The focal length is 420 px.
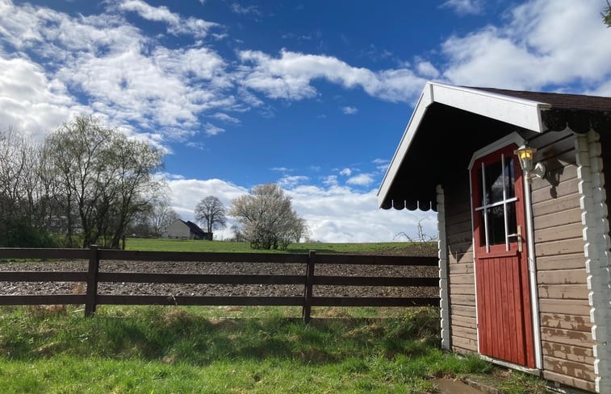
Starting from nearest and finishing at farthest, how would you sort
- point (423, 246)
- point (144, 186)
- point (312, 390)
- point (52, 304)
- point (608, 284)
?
point (608, 284) → point (312, 390) → point (52, 304) → point (423, 246) → point (144, 186)

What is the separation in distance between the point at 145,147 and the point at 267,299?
91.5ft

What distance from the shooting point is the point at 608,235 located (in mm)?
3771

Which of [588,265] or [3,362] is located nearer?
[588,265]

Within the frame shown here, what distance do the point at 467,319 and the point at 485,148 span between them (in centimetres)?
233

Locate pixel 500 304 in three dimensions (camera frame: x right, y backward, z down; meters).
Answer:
(2.30, -4.93, 1.27)

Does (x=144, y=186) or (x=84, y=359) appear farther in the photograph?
(x=144, y=186)

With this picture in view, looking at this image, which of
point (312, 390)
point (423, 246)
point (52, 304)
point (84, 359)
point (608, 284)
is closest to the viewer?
point (608, 284)

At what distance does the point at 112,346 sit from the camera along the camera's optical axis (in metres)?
5.61

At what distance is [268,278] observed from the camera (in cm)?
668

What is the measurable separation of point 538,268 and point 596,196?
98 cm

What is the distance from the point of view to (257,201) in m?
41.2

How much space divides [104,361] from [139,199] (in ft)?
91.7

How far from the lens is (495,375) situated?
4859mm

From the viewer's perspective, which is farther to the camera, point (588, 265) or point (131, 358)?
point (131, 358)

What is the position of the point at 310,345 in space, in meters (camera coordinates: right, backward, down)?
(0.07, -5.78, 2.05)

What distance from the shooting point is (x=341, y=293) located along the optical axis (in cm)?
1001

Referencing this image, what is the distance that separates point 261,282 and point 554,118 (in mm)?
4675

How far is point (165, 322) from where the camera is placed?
20.2ft

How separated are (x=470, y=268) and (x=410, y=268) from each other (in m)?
6.85

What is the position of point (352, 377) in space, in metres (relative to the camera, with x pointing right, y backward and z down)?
(0.54, -4.79, 2.07)

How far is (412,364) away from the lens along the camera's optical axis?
5.14 m

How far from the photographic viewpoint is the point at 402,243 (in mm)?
30812
